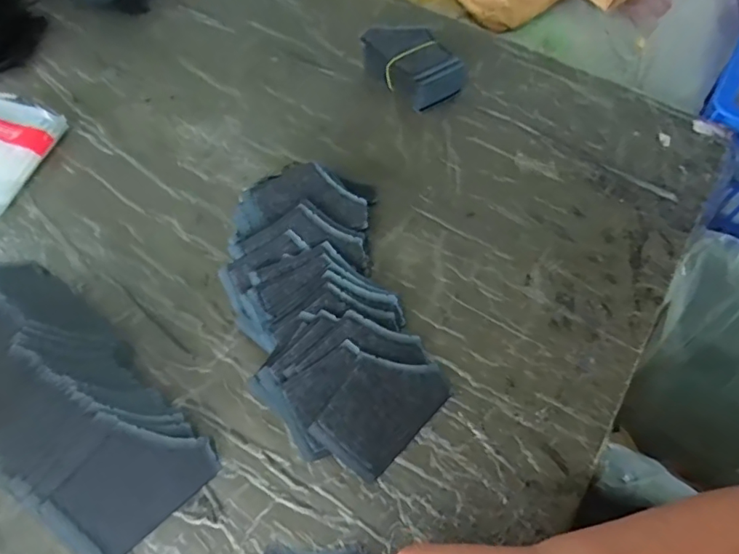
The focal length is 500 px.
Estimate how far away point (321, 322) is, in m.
0.41
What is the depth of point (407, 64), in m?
0.56
